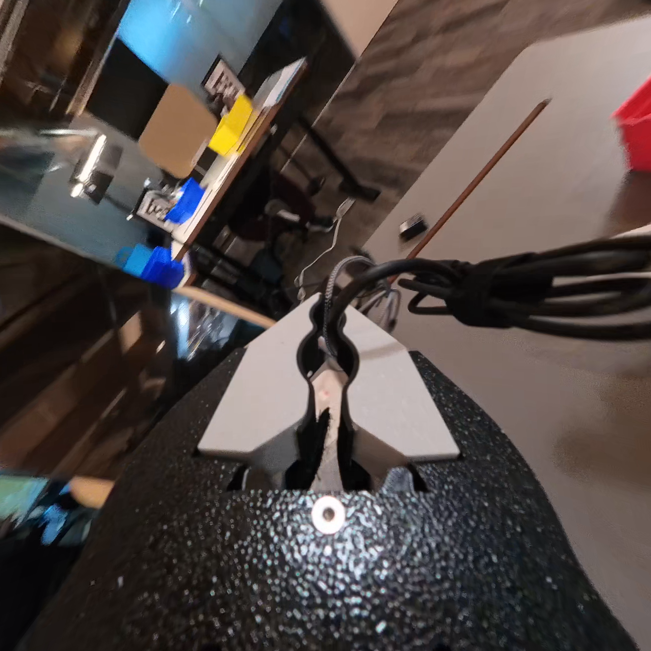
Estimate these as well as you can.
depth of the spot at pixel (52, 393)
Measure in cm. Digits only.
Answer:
240.7
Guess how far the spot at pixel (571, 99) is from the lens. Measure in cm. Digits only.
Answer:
50.6
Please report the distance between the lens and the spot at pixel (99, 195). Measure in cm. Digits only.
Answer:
126.0
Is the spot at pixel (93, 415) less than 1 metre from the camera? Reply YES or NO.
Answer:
NO
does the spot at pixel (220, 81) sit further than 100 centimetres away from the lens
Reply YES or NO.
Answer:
YES
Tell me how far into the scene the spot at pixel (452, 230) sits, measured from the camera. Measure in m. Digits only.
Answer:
0.570
